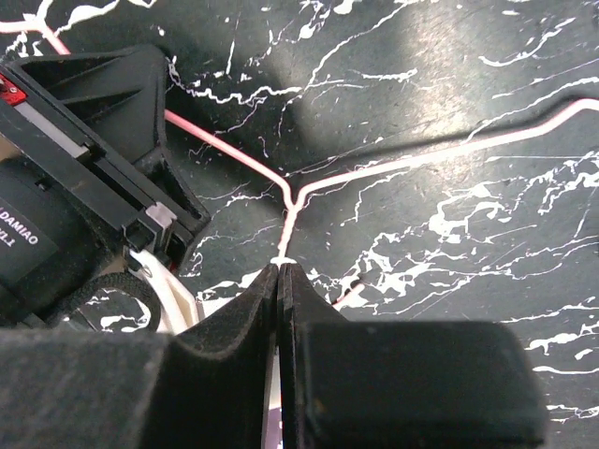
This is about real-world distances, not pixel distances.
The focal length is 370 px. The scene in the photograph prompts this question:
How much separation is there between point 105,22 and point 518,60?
0.223 m

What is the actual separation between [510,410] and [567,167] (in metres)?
0.216

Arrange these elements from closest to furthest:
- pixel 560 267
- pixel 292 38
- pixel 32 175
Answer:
1. pixel 32 175
2. pixel 292 38
3. pixel 560 267

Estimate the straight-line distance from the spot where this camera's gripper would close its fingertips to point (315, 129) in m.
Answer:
0.099

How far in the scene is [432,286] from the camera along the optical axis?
0.817 ft

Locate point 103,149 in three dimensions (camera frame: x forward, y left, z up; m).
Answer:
(0.143, 0.077, 0.031)

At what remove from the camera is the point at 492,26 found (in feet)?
0.571

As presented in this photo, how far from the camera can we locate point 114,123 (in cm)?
16.6

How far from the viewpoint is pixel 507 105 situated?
189 mm

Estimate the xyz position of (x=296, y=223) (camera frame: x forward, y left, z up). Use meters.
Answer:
(0.246, 0.003, 0.003)

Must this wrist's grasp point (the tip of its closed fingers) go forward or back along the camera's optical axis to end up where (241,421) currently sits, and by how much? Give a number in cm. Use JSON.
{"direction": "back", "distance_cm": 7.9}

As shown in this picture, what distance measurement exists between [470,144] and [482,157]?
0.010 metres

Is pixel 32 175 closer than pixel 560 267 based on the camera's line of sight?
Yes

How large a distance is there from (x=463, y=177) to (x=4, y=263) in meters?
0.215

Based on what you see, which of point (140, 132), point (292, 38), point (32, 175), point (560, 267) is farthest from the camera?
point (560, 267)

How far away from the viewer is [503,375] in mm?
32

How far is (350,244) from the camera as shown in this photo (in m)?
0.246

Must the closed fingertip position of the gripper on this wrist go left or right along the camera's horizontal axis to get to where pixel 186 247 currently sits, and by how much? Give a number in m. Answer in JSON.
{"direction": "left", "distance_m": 0.037}

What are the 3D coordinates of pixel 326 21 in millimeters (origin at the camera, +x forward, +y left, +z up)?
(186, -13, 105)

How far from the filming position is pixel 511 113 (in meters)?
0.190

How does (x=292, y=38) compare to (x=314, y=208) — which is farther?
(x=314, y=208)

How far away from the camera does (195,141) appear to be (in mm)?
232

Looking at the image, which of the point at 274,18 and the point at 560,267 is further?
the point at 560,267

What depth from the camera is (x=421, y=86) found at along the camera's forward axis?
0.192 meters

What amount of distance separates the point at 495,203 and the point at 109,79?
21.8 cm

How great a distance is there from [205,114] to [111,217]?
0.118 meters

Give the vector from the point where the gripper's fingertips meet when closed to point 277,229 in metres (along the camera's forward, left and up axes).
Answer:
(0.101, 0.007, 0.016)
